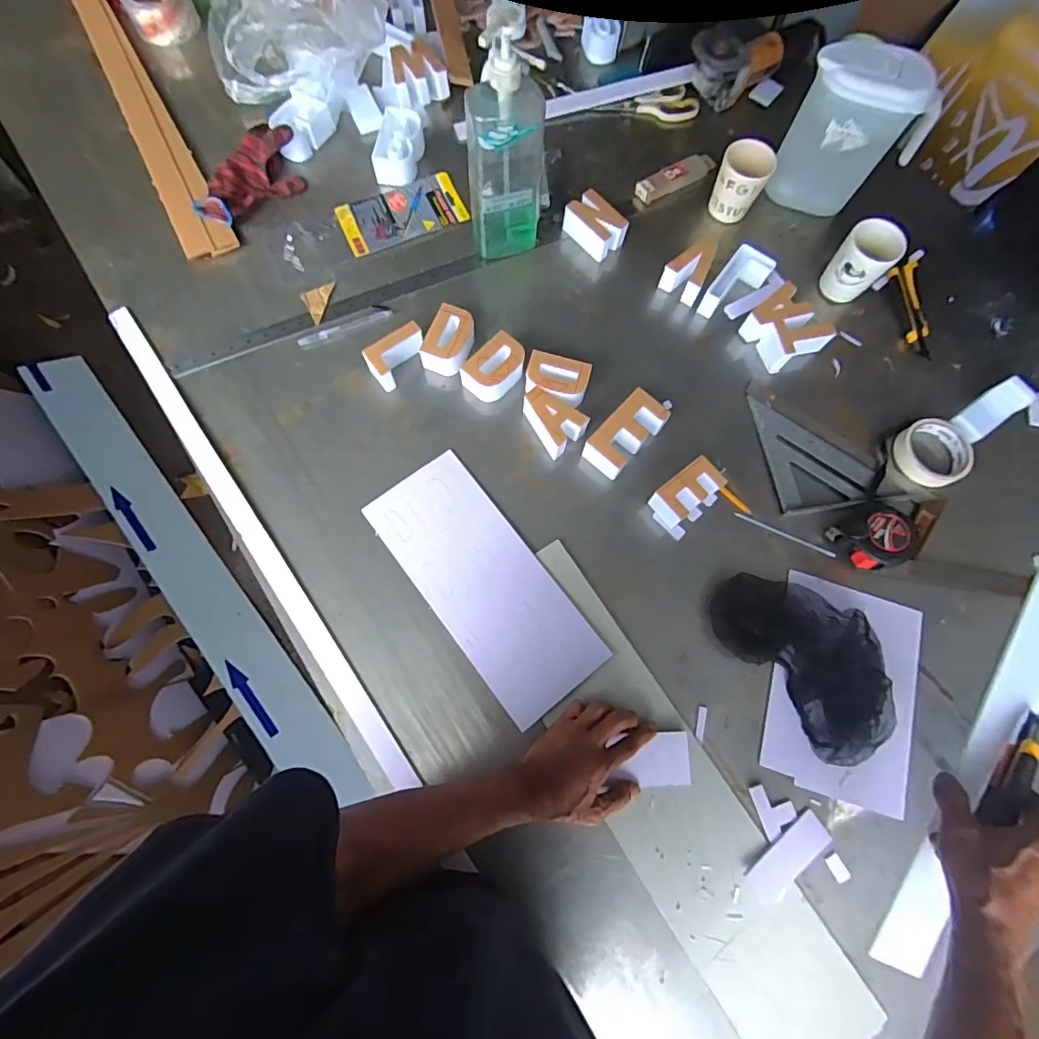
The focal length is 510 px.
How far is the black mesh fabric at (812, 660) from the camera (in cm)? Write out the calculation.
Opposite edges: (740, 572), (887, 741)
Physical span parallel to the image plane ≈ 26.9 cm
Apparent span = √((887 − 740)² + (741 − 572)²) = 224 px
Distance from the camera = focal length × physical span ÷ apparent span = 510 × 26.9 ÷ 224 = 61.2 cm
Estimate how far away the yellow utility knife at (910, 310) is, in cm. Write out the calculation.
Opposite edges: (919, 249), (926, 358)
Physical span parallel to the image plane ≈ 16.2 cm
Apparent span = √((926 − 919)² + (358 − 249)²) = 109 px
Distance from the camera = focal length × physical span ÷ apparent span = 510 × 16.2 ÷ 109 = 75.8 cm
